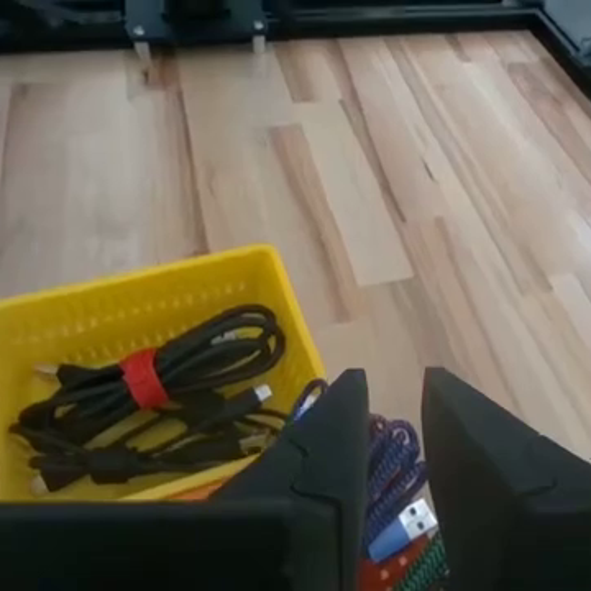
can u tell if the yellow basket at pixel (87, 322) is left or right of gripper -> To bring the tool in line with the yellow basket, nudge it left.
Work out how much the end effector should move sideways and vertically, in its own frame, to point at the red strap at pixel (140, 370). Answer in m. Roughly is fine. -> To center the red strap at pixel (140, 370) on the tool axis, the gripper moves 0.11 m to the left and 0.06 m down.
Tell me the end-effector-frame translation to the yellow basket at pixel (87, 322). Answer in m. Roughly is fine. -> Using the gripper's own axes, the move from the fingertips to the yellow basket at pixel (87, 322) is 0.14 m to the left, 0.05 m down and 0.15 m forward.
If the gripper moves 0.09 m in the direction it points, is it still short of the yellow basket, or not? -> yes
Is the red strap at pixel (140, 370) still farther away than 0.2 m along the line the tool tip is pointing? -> no
